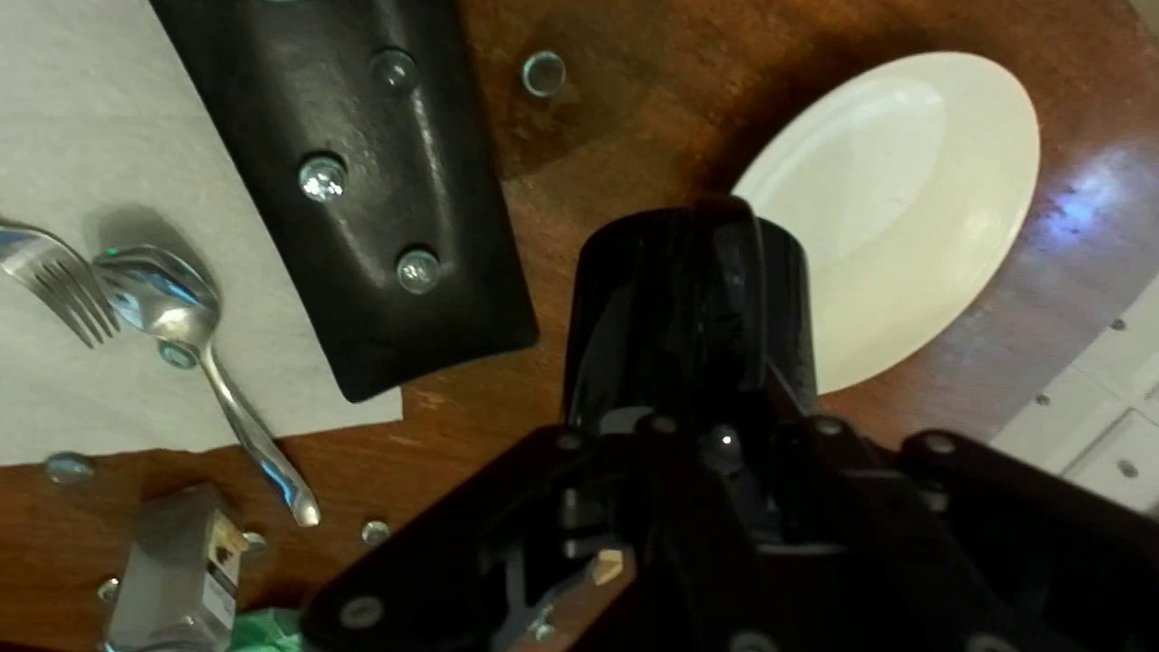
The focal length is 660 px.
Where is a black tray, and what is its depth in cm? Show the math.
Pixel: (363, 226)
Edges: (253, 201), (486, 125)
Apparent span = √((486 − 253)² + (201 − 125)²) = 245 px
Actual span ≈ 9.9 cm
Distance from the camera = focal length × actual span / apparent span = 660 × 9.9 / 245 = 26.7 cm
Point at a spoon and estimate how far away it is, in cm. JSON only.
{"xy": [167, 303], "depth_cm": 28.3}
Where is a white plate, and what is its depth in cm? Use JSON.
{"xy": [893, 222], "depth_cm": 40.4}
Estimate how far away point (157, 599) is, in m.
0.31
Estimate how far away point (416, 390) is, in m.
0.38
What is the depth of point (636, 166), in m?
0.34
